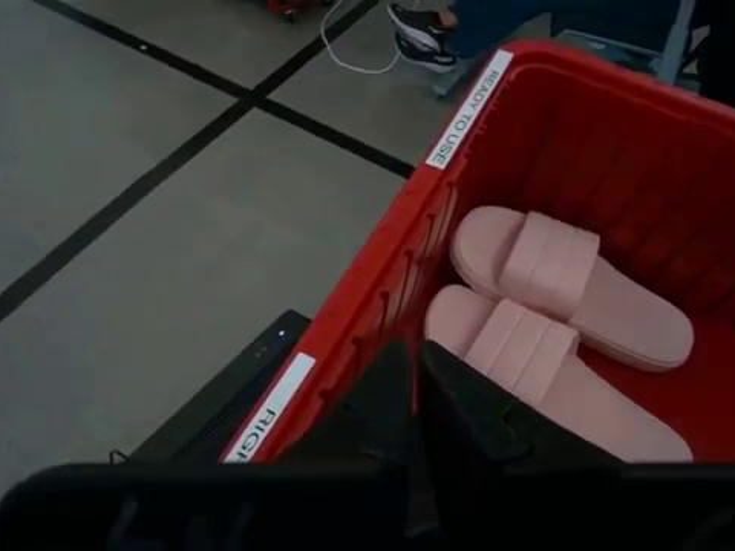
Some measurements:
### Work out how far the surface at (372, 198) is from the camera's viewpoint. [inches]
69.5 in

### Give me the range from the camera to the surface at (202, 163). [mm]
1784 mm

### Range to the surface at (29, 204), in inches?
63.7 in

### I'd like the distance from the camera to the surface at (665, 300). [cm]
48.4 cm

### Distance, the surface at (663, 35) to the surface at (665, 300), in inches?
54.8 in

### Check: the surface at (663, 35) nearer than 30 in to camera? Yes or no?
no

